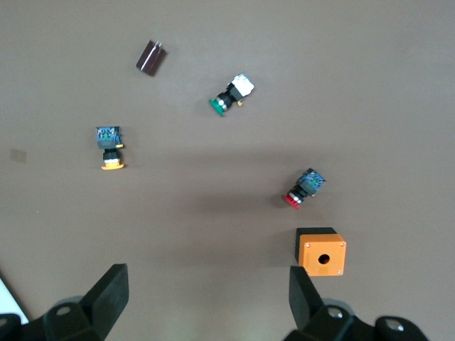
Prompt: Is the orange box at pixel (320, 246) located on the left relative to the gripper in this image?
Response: no

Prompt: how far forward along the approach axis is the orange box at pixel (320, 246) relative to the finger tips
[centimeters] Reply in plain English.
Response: The approach-axis offset between the TCP and the orange box at pixel (320, 246) is 33 cm.

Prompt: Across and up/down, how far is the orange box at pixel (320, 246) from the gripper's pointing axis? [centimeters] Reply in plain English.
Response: The sideways and vertical offset from the gripper's axis to the orange box at pixel (320, 246) is 18 cm right and 12 cm down.

